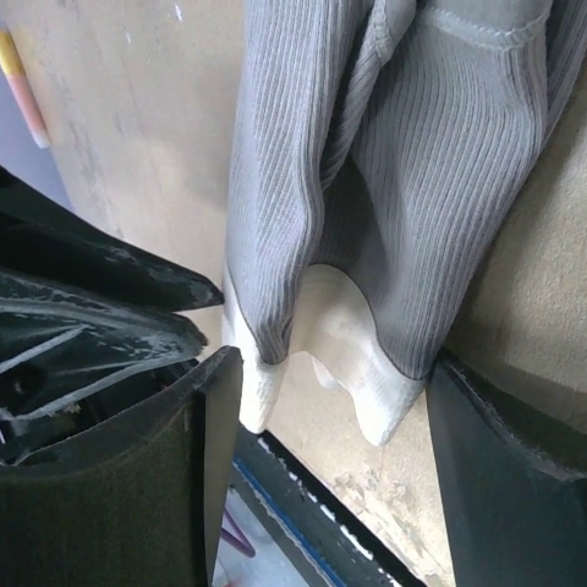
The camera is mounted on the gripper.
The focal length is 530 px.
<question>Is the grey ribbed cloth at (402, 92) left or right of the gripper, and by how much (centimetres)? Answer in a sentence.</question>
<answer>The horizontal offset in the image from the tool tip to the grey ribbed cloth at (402, 92) is 1.4 cm right.</answer>
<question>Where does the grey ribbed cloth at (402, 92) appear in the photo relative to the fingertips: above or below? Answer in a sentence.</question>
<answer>In the photo, the grey ribbed cloth at (402, 92) is above the fingertips.</answer>
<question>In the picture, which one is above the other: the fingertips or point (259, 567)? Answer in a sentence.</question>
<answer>In the picture, the fingertips are above point (259, 567).</answer>
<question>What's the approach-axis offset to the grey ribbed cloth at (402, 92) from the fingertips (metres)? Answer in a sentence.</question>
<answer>The forward offset of the grey ribbed cloth at (402, 92) from the gripper's fingertips along the gripper's pointing direction is 0.015 m.</answer>
